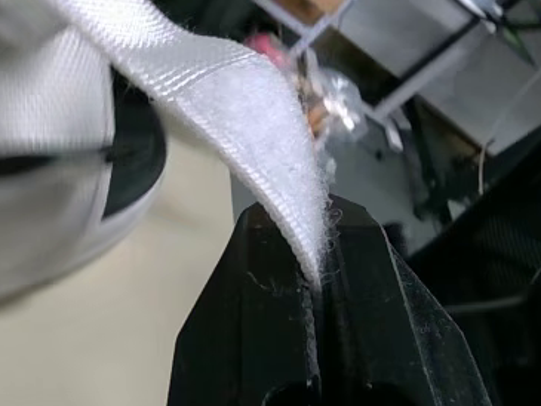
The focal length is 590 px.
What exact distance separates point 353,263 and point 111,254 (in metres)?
0.10

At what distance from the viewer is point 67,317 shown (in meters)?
0.14

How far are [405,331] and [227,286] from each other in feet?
0.07

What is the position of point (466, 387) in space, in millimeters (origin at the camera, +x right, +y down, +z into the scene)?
(20, 19, 62)

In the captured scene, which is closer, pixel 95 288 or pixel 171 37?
pixel 171 37

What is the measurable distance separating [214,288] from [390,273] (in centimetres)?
2.1

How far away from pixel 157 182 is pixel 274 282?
11.8 centimetres

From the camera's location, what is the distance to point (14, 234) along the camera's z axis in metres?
0.11

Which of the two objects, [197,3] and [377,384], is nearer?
[377,384]

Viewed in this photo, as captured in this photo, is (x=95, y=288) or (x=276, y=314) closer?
(x=276, y=314)

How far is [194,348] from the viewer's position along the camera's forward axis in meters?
0.06

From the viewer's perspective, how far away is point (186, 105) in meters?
0.07

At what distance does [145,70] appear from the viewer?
7.0 centimetres

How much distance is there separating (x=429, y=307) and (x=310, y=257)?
15 mm

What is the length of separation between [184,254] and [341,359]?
0.396ft

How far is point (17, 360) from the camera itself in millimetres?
125

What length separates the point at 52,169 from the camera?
0.11 meters

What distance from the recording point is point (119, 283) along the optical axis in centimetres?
15.6

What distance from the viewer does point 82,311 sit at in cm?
14.3

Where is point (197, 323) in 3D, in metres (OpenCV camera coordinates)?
(-0.008, 0.014, 0.067)

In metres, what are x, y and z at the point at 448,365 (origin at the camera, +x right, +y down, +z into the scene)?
(0.019, 0.017, 0.064)
